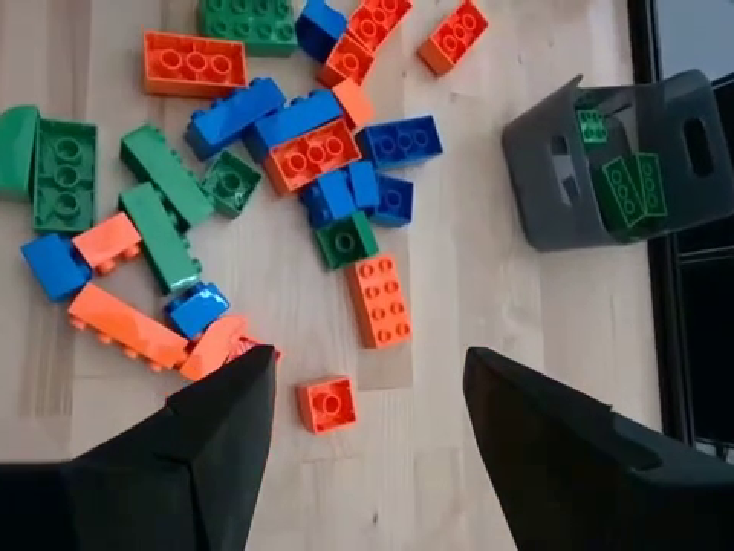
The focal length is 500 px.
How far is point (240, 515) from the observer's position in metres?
0.075

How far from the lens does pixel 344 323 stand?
1.197 ft

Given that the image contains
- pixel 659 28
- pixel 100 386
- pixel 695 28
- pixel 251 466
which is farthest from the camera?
pixel 695 28

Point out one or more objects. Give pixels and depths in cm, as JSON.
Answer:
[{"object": "small orange block", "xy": [328, 401], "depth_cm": 33.5}]

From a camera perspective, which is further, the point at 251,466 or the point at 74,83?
the point at 74,83

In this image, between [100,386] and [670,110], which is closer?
[100,386]

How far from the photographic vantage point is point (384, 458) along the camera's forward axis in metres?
0.368

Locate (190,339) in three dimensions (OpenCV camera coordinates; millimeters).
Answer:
(-104, 37, 283)

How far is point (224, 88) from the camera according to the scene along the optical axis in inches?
12.45

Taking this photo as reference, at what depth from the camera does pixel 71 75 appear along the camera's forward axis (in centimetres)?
29.1

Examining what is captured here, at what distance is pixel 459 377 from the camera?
0.409 metres

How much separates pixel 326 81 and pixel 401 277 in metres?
0.160

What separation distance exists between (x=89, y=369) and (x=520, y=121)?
1.283 ft

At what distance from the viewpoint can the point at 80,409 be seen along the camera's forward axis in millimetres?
275

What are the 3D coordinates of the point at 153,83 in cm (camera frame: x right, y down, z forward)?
(-13.4, -12.0, 29.8)

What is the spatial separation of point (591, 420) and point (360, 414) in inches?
11.92

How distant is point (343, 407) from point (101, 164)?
22.4cm

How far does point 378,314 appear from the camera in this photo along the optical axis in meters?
0.357
